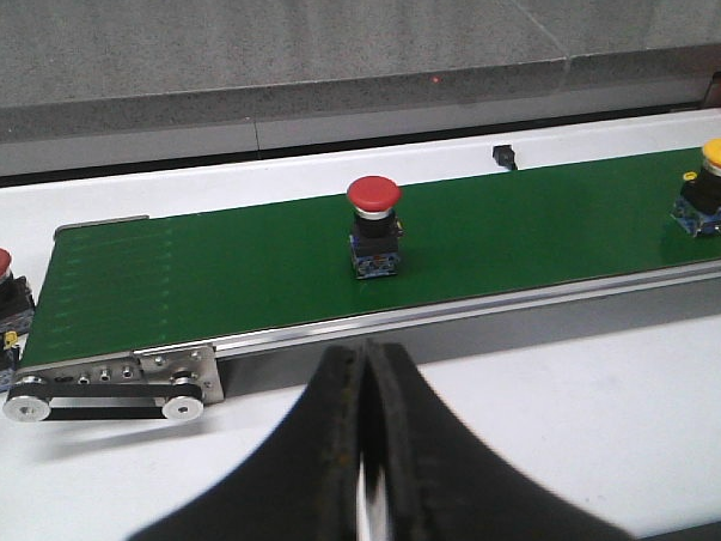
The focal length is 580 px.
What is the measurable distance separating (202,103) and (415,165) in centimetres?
24.9

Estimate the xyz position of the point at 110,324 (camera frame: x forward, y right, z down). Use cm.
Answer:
(42.6, -18.0, 3.9)

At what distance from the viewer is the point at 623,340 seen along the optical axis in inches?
19.39

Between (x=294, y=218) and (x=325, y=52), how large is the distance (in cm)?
28.2

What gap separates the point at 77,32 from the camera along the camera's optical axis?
0.64 meters

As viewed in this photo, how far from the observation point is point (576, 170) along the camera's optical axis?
0.55 m

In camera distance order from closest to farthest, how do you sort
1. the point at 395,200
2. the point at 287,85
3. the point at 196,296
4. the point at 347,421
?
the point at 347,421
the point at 395,200
the point at 196,296
the point at 287,85

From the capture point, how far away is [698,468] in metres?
0.41

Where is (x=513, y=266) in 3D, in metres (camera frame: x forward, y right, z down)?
(0.460, 0.120, -0.003)

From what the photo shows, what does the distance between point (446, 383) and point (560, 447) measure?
0.09 metres

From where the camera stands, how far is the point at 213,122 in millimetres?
659

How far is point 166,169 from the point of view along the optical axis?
0.69 m

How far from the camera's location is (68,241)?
1.617 feet

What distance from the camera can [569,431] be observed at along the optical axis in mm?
434

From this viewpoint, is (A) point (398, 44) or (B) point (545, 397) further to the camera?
(A) point (398, 44)

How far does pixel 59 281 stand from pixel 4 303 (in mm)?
67

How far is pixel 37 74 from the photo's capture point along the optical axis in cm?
65.1

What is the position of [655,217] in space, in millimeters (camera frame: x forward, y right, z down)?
(497, 249, -45)

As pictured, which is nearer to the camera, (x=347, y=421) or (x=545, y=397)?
(x=347, y=421)

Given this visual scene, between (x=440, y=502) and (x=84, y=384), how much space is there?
1.261 feet

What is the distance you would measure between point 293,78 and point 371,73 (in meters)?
0.09

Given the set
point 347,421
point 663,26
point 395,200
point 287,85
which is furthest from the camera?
point 663,26

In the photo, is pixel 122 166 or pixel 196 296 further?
pixel 122 166
